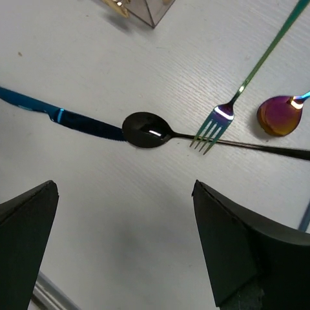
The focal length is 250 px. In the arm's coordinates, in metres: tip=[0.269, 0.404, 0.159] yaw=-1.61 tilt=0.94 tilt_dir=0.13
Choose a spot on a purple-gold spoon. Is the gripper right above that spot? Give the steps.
Purple-gold spoon: pixel (280, 115)
Spot straight below the gripper: (158, 177)
Gap right in the image ≈ 0.121 m
Gap up in the image ≈ 0.063 m
Image right, in the arm's axes = (cos(yaw), sin(yaw)) = (cos(-1.61), sin(-1.61)) = (-0.039, -0.999)
Image up, in the arm's axes = (-sin(yaw), cos(yaw)) = (0.999, -0.039)
Move = gap right × image right + gap up × image up = 0.121 × (-0.039, -0.999) + 0.063 × (0.999, -0.039) = (0.058, -0.123) m
Target = tip + move = (0.269, 0.404) + (0.058, -0.123) = (0.327, 0.281) m
Distance to move = √(0.058² + (-0.123)²) = 0.136 m
Lined up (within 0.02 m)? 0.136 ≥ 0.02, so no
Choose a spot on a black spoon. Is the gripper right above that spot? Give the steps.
Black spoon: pixel (153, 128)
Spot straight below the gripper: (158, 177)
Gap right in the image ≈ -0.004 m
Gap up in the image ≈ 0.053 m
Image right, in the arm's axes = (cos(yaw), sin(yaw)) = (cos(-1.61), sin(-1.61)) = (-0.039, -0.999)
Image up, in the arm's axes = (-sin(yaw), cos(yaw)) = (0.999, -0.039)
Move = gap right × image right + gap up × image up = -0.004 × (-0.039, -0.999) + 0.053 × (0.999, -0.039) = (0.053, 0.002) m
Target = tip + move = (0.269, 0.404) + (0.053, 0.002) = (0.322, 0.406) m
Distance to move = √(0.053² + 0.002²) = 0.053 m
Lined up (within 0.02 m)? 0.053 ≥ 0.02, so no
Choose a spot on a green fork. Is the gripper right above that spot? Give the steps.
Green fork: pixel (223, 115)
Spot straight below the gripper: (158, 177)
Gap right in the image ≈ 0.069 m
Gap up in the image ≈ 0.068 m
Image right, in the arm's axes = (cos(yaw), sin(yaw)) = (cos(-1.61), sin(-1.61)) = (-0.039, -0.999)
Image up, in the arm's axes = (-sin(yaw), cos(yaw)) = (0.999, -0.039)
Move = gap right × image right + gap up × image up = 0.069 × (-0.039, -0.999) + 0.068 × (0.999, -0.039) = (0.065, -0.072) m
Target = tip + move = (0.269, 0.404) + (0.065, -0.072) = (0.334, 0.332) m
Distance to move = √(0.065² + (-0.072)²) = 0.097 m
Lined up (within 0.02 m)? 0.097 ≥ 0.02, so no
